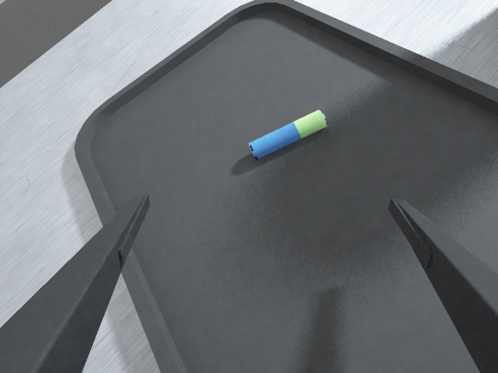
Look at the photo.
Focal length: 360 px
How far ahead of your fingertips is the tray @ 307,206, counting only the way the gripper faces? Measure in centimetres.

3.4 cm in the pointing direction.

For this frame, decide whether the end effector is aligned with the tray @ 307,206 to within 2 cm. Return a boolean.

False

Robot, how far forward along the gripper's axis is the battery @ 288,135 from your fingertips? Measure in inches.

Approx. 2.7 in.

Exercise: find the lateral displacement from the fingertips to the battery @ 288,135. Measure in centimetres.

Approximately 1.4 cm to the right.

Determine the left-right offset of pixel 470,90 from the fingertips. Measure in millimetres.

Just about 100 mm to the right.

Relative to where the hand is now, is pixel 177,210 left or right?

From what I can see, left.

